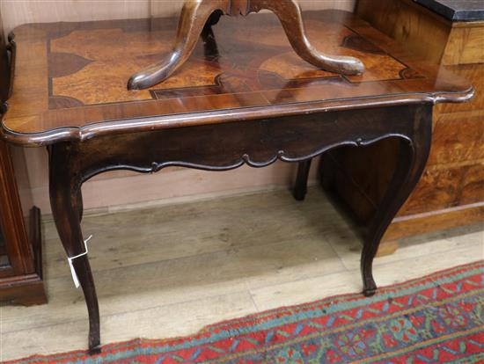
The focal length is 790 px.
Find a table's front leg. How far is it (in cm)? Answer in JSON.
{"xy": [72, 229], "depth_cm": 253.3}
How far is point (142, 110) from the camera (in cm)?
236.1
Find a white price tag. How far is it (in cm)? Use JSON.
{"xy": [72, 265], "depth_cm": 263.0}
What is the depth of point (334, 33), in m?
2.986
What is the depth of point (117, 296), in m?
3.134
